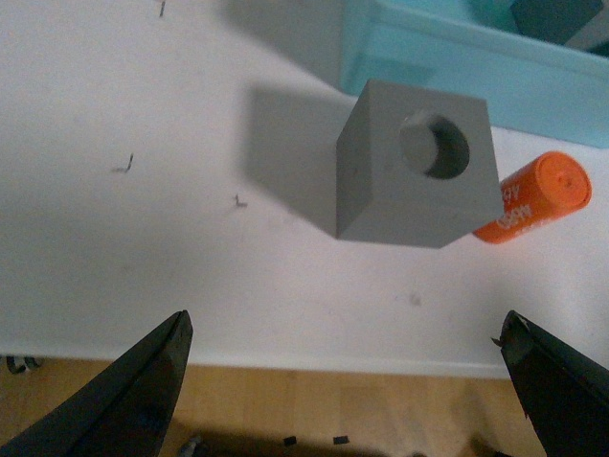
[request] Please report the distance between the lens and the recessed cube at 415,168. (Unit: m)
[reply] 0.256 meters
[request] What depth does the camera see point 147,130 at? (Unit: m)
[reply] 0.300 meters
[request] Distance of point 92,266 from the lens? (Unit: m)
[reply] 0.257 meters
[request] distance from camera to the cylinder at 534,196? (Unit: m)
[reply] 0.263 meters
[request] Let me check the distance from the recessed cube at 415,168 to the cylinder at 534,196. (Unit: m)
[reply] 0.088 meters
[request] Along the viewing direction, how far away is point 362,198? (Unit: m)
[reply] 0.245 meters
